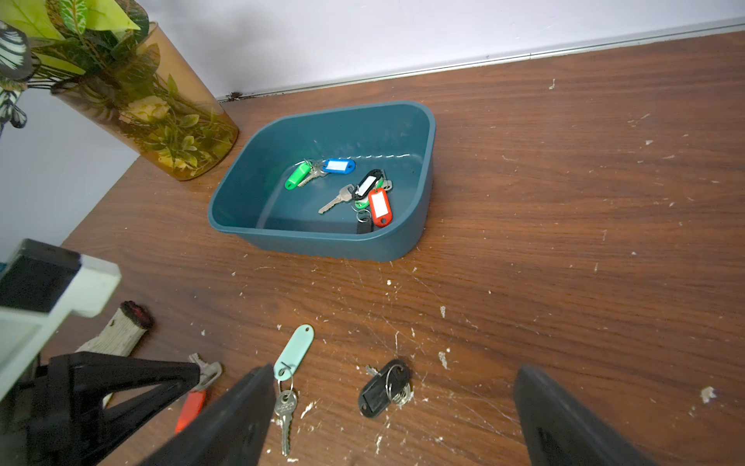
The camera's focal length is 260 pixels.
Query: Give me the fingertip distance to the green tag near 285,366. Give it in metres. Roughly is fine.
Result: I'd put it at 0.19 m.
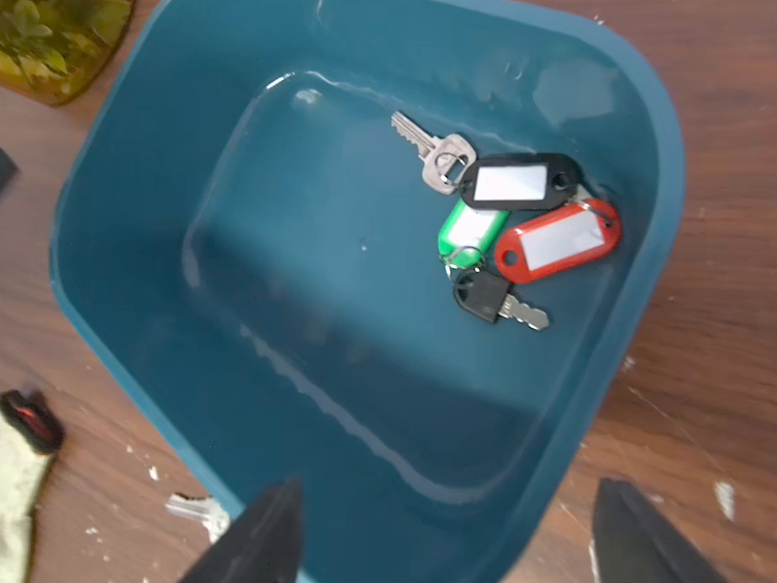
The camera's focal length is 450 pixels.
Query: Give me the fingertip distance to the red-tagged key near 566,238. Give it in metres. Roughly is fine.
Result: I'd put it at 0.11 m.
